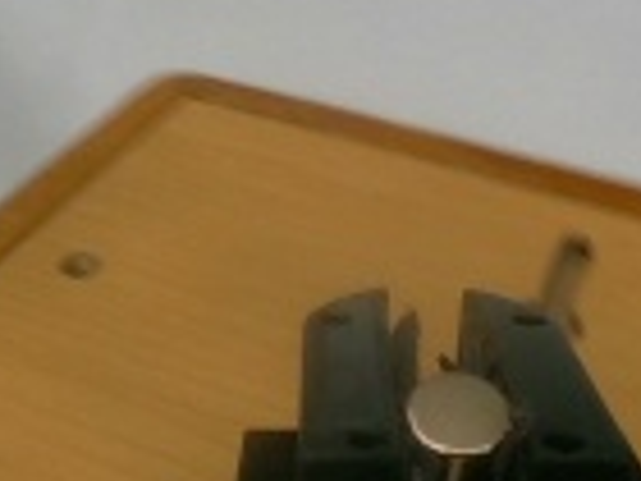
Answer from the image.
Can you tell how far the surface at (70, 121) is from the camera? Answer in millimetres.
From the viewpoint of this photo, the surface at (70, 121) is 220 mm away.
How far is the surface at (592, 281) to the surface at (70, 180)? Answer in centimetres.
The estimated distance from the surface at (70, 180) to the surface at (592, 281) is 8.9 cm.
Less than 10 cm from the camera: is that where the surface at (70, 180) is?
Nope.
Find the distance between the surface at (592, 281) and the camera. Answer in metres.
The range from the camera to the surface at (592, 281) is 0.159 m.
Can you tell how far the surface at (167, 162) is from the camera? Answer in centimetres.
The camera is separated from the surface at (167, 162) by 17.7 cm.
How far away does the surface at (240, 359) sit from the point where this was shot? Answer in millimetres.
The surface at (240, 359) has a depth from the camera of 146 mm.
